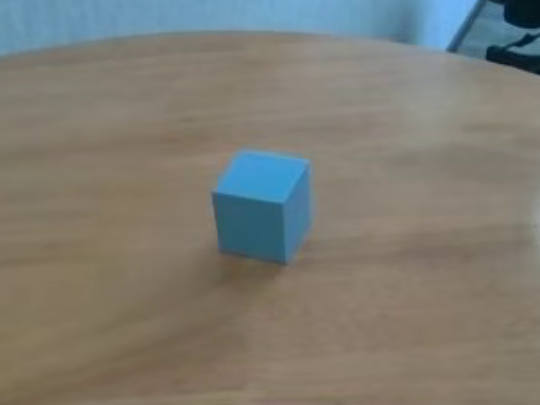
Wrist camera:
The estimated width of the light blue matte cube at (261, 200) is 4.1 cm.
